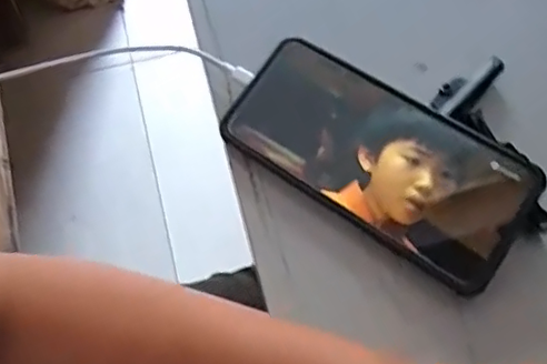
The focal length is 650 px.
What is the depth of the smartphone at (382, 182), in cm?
37.3
